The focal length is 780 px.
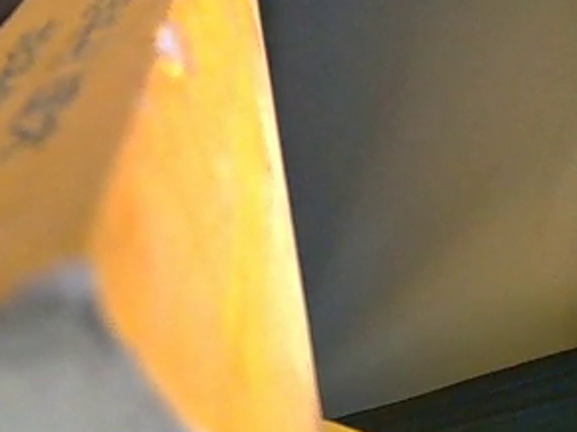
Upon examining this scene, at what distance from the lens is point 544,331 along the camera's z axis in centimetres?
22.2

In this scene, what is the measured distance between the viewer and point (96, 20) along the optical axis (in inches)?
2.48

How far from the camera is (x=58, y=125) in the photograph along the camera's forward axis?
4.8 cm

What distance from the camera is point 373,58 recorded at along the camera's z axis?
25.4 centimetres

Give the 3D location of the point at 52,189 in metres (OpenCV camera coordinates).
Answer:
(-0.013, -0.001, 0.042)

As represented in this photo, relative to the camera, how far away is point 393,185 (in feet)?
0.831

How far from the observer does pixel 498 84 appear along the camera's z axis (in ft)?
0.743

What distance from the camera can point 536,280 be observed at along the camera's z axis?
224 millimetres

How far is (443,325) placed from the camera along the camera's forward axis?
9.47 inches

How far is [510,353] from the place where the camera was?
0.225 meters
